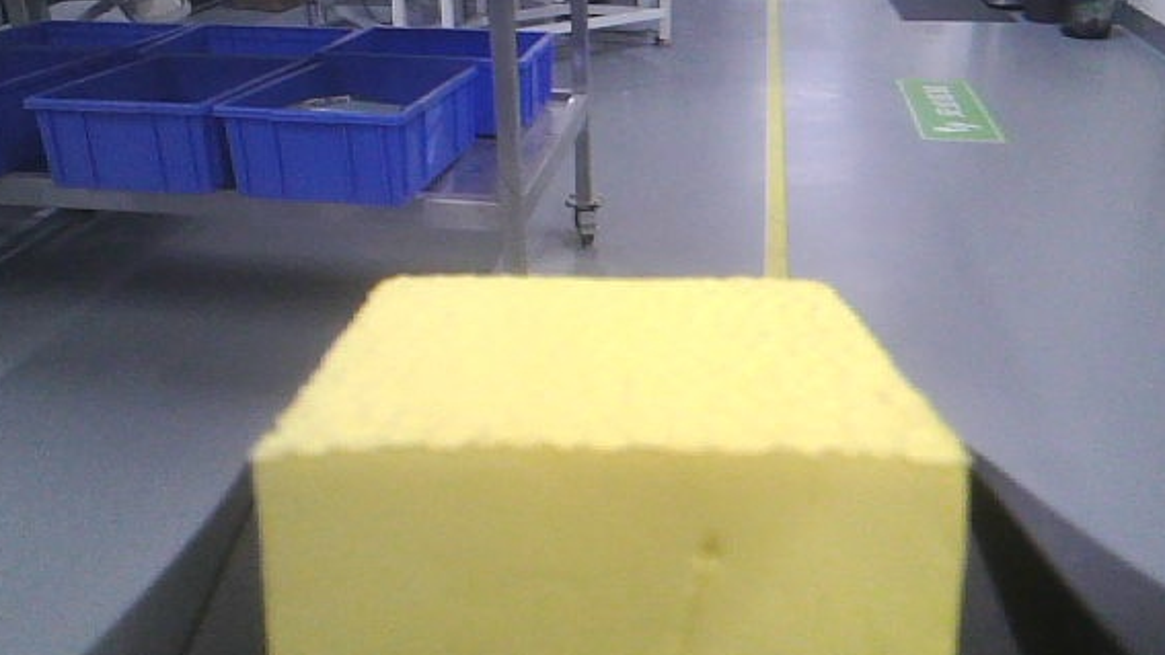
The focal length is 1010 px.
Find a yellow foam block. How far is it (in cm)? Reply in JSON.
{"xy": [611, 378], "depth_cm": 8.0}
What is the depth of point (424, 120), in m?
1.784
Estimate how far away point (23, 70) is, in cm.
219.5
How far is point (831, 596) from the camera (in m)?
0.074
